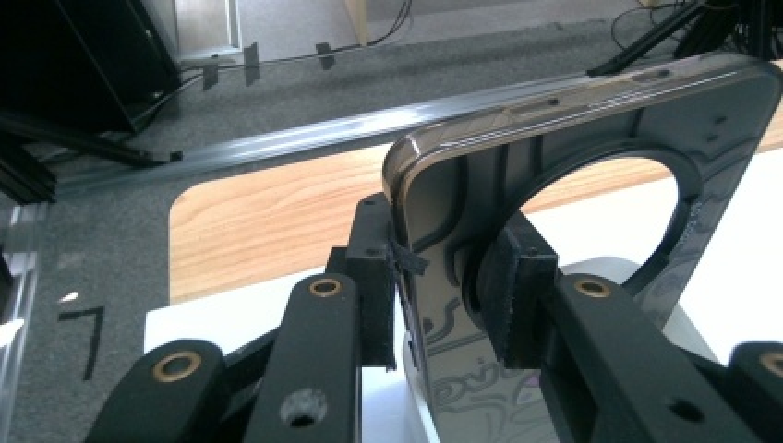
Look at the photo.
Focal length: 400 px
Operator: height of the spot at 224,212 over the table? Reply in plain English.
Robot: Relative to the table, the height of the spot at 224,212 is 0.0 cm.
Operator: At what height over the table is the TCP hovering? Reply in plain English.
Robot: The tool tip's height over the table is 13.5 cm.
